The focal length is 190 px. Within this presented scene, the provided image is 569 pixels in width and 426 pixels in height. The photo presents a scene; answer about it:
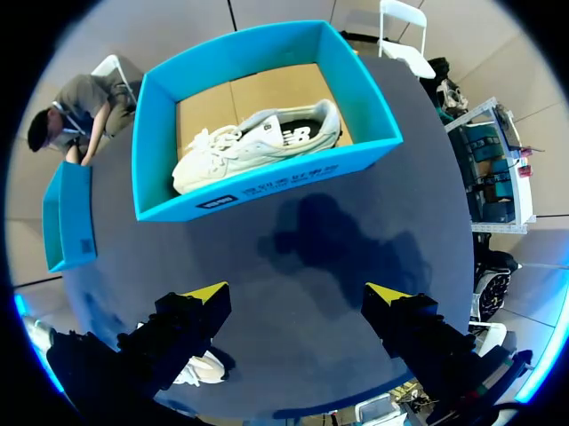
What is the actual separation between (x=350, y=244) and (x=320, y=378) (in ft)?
1.128

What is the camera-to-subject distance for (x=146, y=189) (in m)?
0.208

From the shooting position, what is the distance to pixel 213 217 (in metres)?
0.327

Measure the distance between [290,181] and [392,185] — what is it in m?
0.216

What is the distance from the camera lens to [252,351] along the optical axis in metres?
0.324

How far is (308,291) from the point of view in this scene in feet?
1.089

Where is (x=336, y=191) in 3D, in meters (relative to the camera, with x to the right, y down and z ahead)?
(0.073, -0.050, 0.337)

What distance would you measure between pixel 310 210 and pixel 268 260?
118 mm

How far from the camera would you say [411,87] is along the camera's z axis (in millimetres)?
356

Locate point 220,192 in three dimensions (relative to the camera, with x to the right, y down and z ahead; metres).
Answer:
(-0.091, -0.031, 0.208)

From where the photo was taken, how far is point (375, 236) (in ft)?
1.113

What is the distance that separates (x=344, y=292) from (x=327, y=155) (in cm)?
26.0

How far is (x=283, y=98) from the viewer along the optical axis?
332mm

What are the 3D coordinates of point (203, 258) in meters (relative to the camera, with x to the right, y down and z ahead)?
(-0.182, 0.078, 0.325)

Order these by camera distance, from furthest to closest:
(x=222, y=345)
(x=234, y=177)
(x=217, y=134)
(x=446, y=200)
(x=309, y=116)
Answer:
(x=446, y=200) > (x=222, y=345) > (x=309, y=116) > (x=217, y=134) > (x=234, y=177)

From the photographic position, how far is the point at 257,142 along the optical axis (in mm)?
212

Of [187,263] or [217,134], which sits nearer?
[217,134]

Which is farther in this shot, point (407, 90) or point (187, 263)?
point (407, 90)

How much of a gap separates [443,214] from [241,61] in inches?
22.48

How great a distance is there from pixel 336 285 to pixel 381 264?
0.101m

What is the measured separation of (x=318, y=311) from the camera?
0.332 m

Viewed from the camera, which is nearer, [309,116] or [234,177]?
[234,177]

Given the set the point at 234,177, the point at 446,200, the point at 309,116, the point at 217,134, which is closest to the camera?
the point at 234,177
